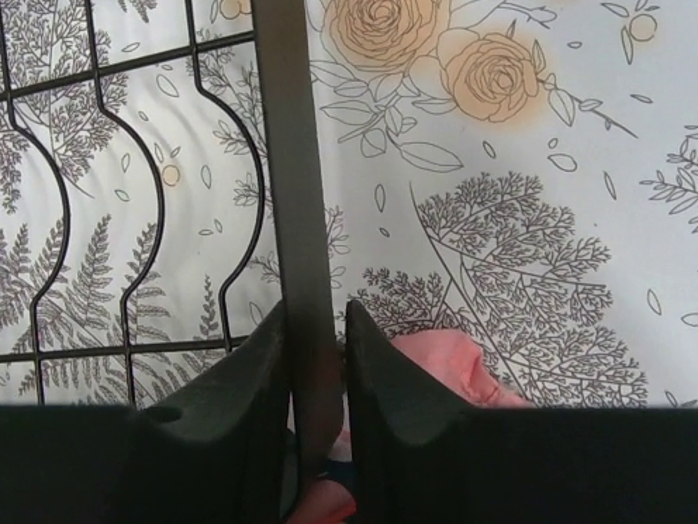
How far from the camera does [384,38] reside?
17.7cm

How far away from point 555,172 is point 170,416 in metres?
0.14

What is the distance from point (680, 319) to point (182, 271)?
16.2 centimetres

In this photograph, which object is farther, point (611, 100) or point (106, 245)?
point (106, 245)

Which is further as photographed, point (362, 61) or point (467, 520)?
point (362, 61)

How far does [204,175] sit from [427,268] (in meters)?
0.08

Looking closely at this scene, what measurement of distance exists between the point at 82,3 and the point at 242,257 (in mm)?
113

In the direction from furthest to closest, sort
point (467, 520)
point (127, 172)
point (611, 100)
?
point (127, 172) → point (611, 100) → point (467, 520)

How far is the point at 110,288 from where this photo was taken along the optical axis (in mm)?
205

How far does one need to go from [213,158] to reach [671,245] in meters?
0.15

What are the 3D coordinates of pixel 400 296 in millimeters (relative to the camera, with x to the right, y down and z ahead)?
(17, 11, 183)

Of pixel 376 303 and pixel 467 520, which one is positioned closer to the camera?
pixel 467 520

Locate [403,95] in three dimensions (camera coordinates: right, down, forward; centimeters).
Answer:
(1.7, -5.4, 17.7)

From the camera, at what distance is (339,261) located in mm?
186

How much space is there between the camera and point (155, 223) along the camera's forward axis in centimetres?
19.9

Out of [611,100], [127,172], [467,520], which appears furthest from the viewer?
[127,172]

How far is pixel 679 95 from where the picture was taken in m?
0.16

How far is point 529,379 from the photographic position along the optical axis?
17.7 cm

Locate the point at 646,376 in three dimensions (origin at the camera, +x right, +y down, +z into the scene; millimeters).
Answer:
(89, 34, 170)

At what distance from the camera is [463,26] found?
17.1cm

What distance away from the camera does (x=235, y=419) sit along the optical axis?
0.233 feet

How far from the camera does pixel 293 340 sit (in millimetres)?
132

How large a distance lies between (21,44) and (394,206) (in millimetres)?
158
